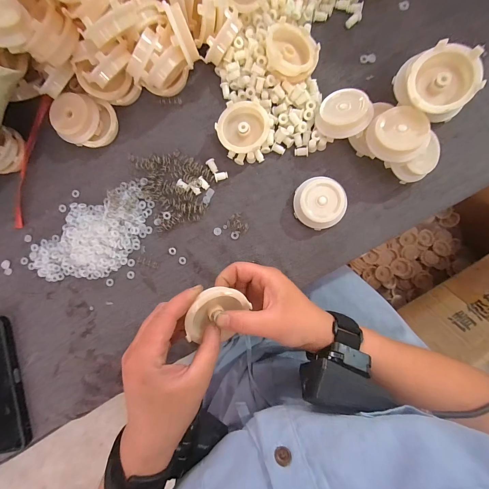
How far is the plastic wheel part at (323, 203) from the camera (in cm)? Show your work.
Edge pixels: (292, 203), (347, 203)
Actual size ≈ 6.1 cm
Size in the image = 347 - 292 = 55 px
Focal length ≈ 250 px
Depth = focal length * actual size / size in the image = 250 * 6.1 / 55 = 27.7 cm
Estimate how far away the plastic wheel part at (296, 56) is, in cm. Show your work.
Edge pixels: (292, 24), (292, 82)
Actual size ≈ 6.4 cm
Size in the image = 82 - 24 = 58 px
Depth = focal length * actual size / size in the image = 250 * 6.4 / 58 = 27.6 cm
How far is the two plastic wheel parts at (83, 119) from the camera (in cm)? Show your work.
Edge pixels: (49, 120), (118, 121)
Actual size ≈ 8.3 cm
Size in the image = sqrt((118 - 49)^2 + (121 - 120)^2) = 69 px
Depth = focal length * actual size / size in the image = 250 * 8.3 / 69 = 30.1 cm
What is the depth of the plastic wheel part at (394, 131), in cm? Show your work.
Edge pixels: (365, 134), (430, 134)
Actual size ≈ 6.6 cm
Size in the image = 430 - 365 = 65 px
Depth = focal length * actual size / size in the image = 250 * 6.6 / 65 = 25.4 cm
